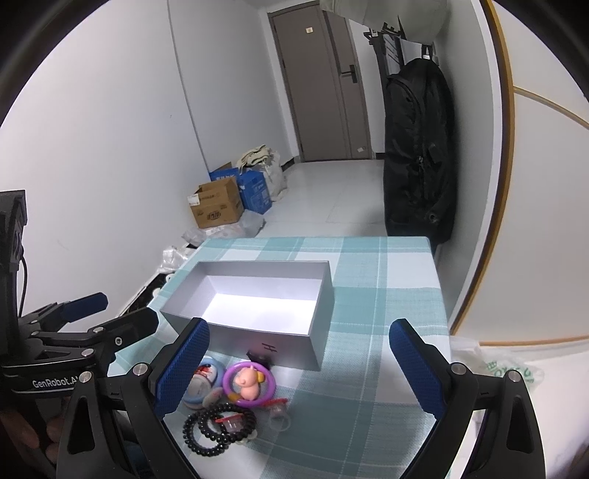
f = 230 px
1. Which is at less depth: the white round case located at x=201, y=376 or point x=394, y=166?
The white round case located at x=201, y=376.
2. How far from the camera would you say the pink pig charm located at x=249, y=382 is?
18.5 centimeters.
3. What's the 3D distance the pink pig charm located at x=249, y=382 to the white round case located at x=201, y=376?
6.2 centimeters.
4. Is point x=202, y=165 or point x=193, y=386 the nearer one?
Point x=193, y=386.
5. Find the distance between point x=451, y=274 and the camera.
43.5 centimeters.
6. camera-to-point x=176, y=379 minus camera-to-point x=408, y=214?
-37.9 centimeters.
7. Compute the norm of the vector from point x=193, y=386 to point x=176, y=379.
17.5 centimeters.
